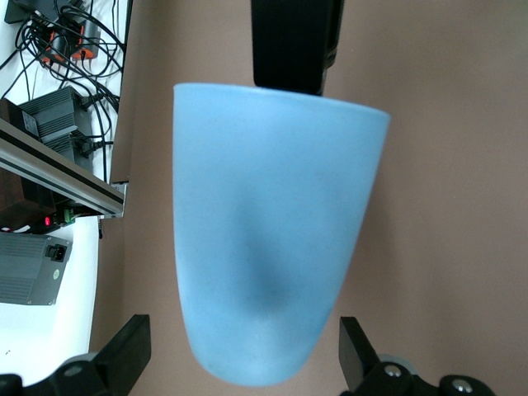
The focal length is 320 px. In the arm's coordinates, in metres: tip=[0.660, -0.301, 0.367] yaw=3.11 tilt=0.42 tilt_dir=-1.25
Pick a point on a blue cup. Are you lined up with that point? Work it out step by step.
Blue cup: pixel (274, 165)
Spot straight below the gripper: (246, 322)
Error right in the picture ≈ 0.027 m
Error up in the picture ≈ 0.050 m
Picture right, in the arm's axes = (cos(yaw), sin(yaw)) = (cos(3.11), sin(3.11)) = (-1.000, 0.032)
Picture up, in the arm's axes = (-sin(yaw), cos(yaw)) = (-0.032, -1.000)
Move = error right × picture right + error up × picture up = 0.027 × (-1.000, 0.032) + 0.050 × (-0.032, -1.000) = (-0.029, -0.049) m
Goal = tip + move = (0.660, -0.301) + (-0.029, -0.049) = (0.631, -0.350) m
Length of the move = √((-0.029)² + (-0.049)²) = 0.057 m
Lined up (within 0.02 m)? 0.057 ≥ 0.02, so no
